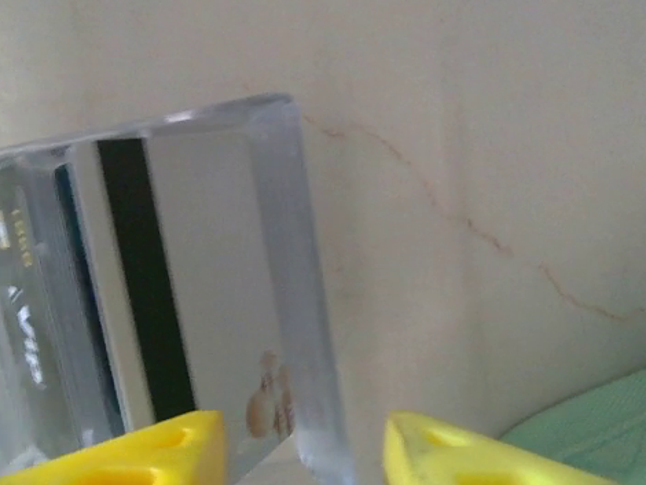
Q1. distance from camera to the dark card at (15, 305)? In mm, please. Answer in a sentence.
A1. That's 154 mm.

Q2. What distance is the point at (169, 315) from the camera at? In mm, please. Tell me briefly.
A2. 123 mm or so.

Q3. Camera-to-point at (432, 440) range? In mm, please. Tell me briefly.
A3. Approximately 80 mm.

Q4. Depth of the point at (418, 197) from the viewer? In mm, please. Tell me briefly.
A4. 172 mm or so.

